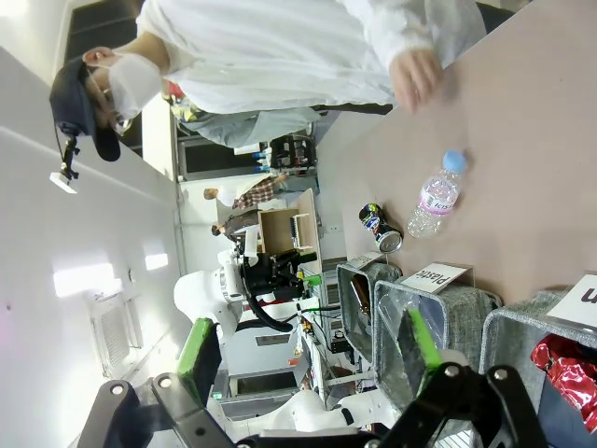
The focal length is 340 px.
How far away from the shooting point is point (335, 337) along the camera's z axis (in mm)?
2283

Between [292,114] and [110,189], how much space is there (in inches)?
97.02

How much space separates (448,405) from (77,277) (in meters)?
2.673

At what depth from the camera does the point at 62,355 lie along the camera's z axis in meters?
1.739

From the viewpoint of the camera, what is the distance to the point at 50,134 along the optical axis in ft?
6.370

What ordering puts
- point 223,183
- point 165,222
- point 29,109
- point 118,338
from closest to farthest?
point 29,109 → point 118,338 → point 165,222 → point 223,183

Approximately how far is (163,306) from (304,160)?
2.562 meters

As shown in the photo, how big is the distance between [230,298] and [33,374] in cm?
171.0

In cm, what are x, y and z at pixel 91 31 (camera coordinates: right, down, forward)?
(-292.9, -281.5, 355.7)

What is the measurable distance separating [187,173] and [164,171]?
397 mm

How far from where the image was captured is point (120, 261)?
9.601 feet

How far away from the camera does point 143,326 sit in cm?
314.4

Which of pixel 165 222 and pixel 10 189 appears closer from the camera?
pixel 10 189

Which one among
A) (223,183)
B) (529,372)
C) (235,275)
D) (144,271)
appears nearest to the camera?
(529,372)

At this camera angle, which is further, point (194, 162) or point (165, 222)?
point (194, 162)

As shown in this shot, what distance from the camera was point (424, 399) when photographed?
0.084 metres

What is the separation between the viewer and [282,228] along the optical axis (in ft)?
8.525

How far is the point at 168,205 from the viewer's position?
463.5cm

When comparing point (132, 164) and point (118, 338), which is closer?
point (118, 338)

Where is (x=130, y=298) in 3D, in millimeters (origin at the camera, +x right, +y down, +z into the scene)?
(-1647, 658, 2983)

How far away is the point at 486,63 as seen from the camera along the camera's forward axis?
0.354 metres

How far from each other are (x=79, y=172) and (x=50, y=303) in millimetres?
1144

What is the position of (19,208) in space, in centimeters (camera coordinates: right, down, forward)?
(-170.4, -13.4, 155.9)
